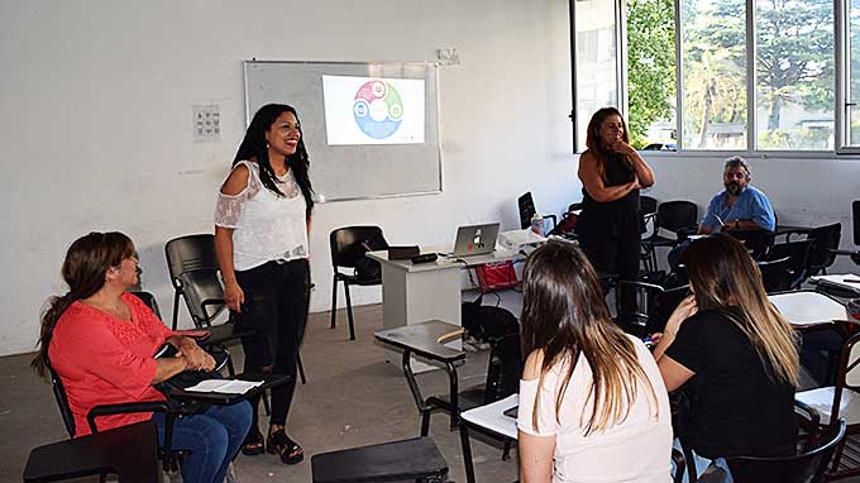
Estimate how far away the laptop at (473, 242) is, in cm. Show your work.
Opposite edges: (454, 242), (498, 237)
Real span ≈ 27.9 cm
Span in the image = sqrt((498 - 454)^2 + (242 - 237)^2) = 44 px
Focal length ≈ 860 px
Distance = focal length * real span / span in the image = 860 * 27.9 / 44 = 545.3 cm
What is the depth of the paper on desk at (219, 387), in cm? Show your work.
Opposite edges: (184, 389), (263, 381)
Real span ≈ 27.5 cm
Span in the image = sqrt((263 - 184)^2 + (389 - 381)^2) = 79 px
Distance = focal length * real span / span in the image = 860 * 27.5 / 79 = 299.4 cm
